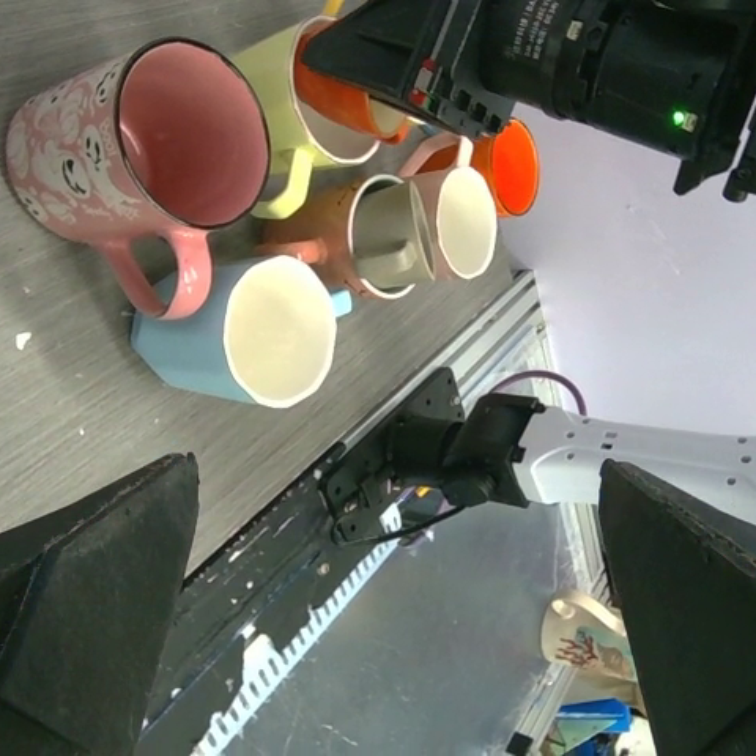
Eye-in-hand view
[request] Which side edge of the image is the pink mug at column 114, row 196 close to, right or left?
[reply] left
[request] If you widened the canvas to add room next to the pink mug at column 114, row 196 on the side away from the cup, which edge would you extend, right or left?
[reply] left
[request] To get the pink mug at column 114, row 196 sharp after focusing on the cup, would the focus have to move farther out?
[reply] no
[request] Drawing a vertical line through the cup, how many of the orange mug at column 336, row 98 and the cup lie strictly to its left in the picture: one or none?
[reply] one
